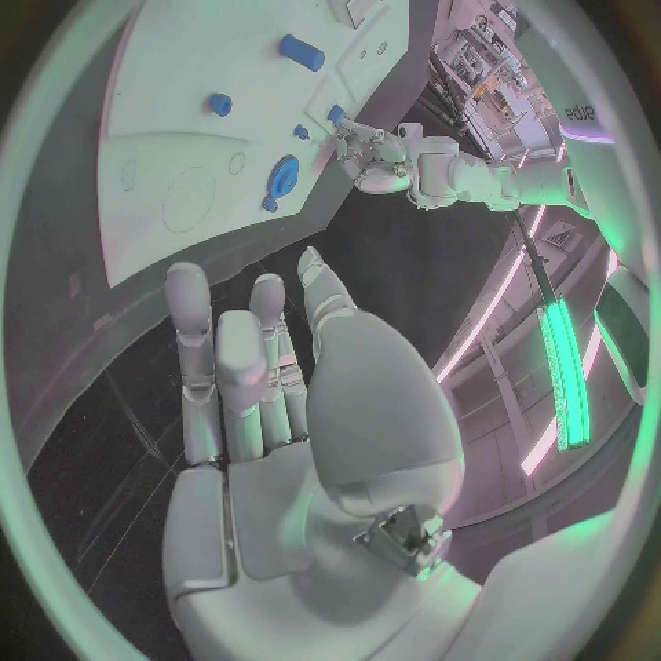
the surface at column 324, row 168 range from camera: 35.7 cm
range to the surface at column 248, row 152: 16.4 cm
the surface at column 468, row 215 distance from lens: 87.1 cm
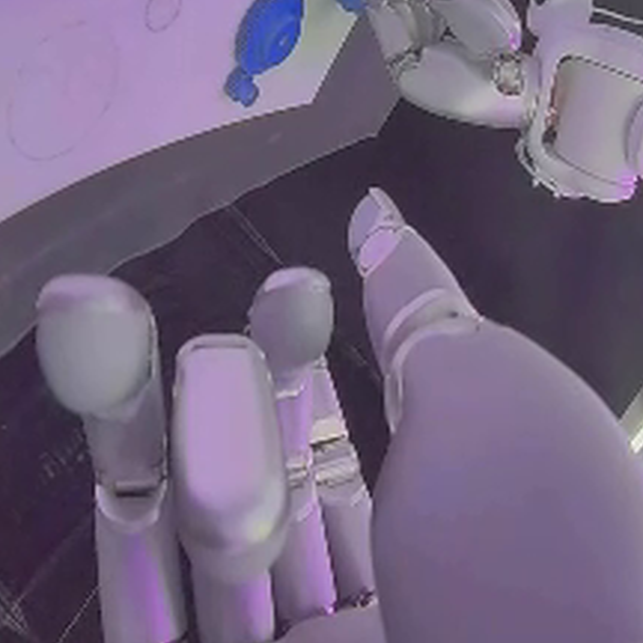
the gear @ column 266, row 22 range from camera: 25.6 cm
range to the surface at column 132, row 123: 23.5 cm
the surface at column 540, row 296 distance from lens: 106.6 cm
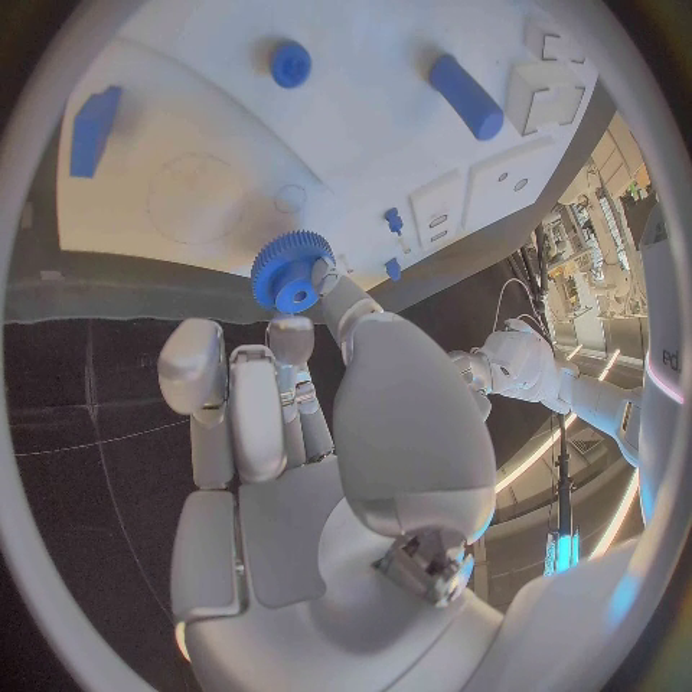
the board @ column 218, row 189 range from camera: 8.7 cm
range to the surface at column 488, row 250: 35.5 cm
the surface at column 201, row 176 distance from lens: 7.4 cm
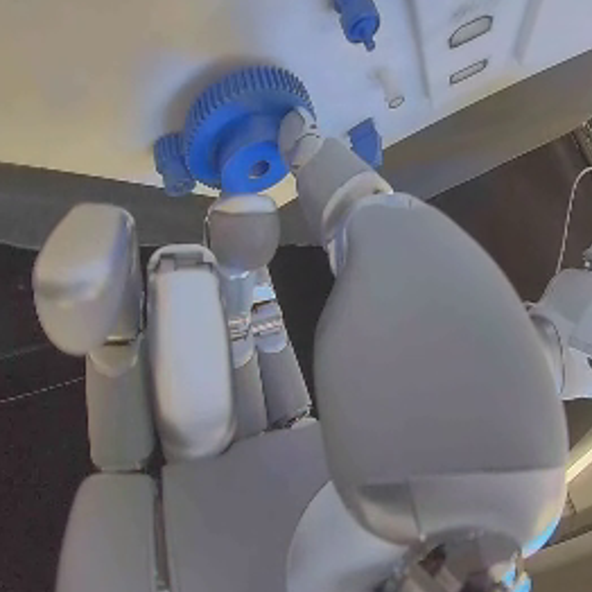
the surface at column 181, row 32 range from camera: 8.3 cm
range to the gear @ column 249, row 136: 11.9 cm
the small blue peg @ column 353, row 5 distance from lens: 8.3 cm
